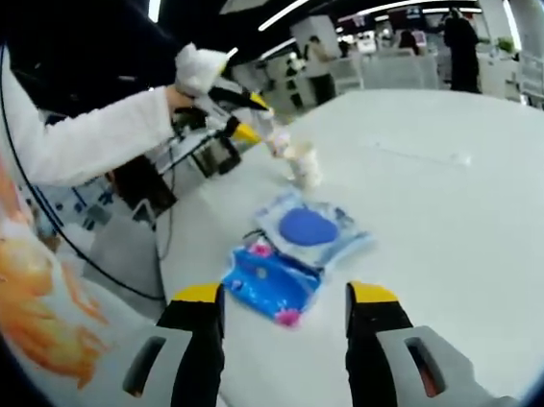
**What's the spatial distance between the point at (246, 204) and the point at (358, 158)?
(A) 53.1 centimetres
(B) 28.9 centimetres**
(B) 28.9 centimetres

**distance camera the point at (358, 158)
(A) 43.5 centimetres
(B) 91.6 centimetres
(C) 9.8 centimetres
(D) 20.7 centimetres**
(A) 43.5 centimetres

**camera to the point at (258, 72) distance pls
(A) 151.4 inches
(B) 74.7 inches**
(A) 151.4 inches

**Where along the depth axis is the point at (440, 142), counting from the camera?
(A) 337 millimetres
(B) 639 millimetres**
(A) 337 millimetres

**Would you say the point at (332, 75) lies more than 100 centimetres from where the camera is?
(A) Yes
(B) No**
(A) Yes

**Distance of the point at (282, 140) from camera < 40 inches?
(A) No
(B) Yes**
(B) Yes

